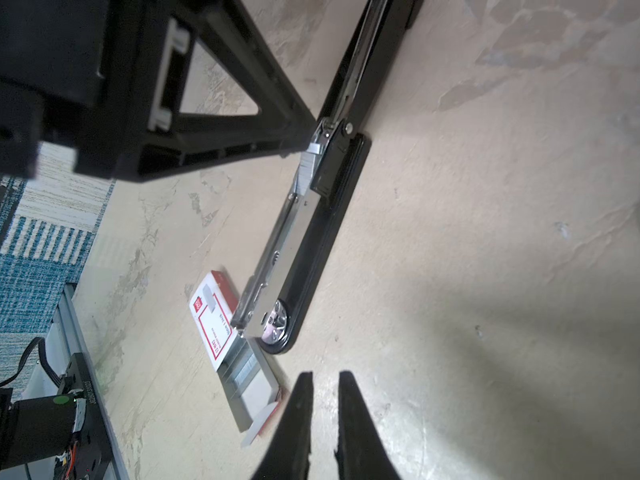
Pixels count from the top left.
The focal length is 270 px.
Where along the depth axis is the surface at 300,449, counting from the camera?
6.3 centimetres
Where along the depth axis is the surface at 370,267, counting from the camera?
16.1 centimetres
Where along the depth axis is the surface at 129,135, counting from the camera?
7.4 centimetres
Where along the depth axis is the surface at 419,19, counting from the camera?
17.8 centimetres
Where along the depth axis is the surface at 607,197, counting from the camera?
10.5 centimetres
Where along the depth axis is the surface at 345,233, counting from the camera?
17.7 centimetres
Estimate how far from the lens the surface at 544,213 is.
11.6 centimetres
